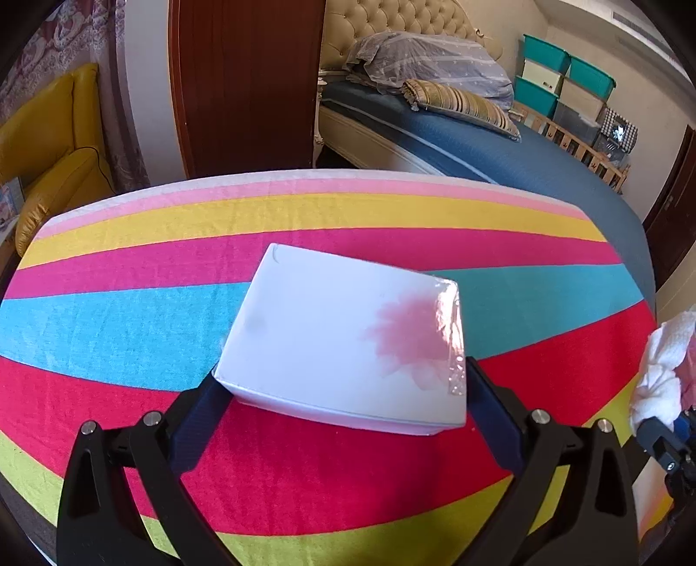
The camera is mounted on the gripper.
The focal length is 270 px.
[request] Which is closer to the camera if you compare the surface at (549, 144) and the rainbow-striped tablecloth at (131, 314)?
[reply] The rainbow-striped tablecloth at (131, 314).
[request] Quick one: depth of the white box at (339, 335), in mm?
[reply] 96 millimetres.
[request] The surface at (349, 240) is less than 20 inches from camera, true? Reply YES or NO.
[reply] YES.
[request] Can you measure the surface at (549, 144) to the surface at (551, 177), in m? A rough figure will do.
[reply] 0.97 metres.
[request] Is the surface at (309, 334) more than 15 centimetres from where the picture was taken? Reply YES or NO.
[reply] NO.
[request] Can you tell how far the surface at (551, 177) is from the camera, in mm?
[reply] 743 millimetres.
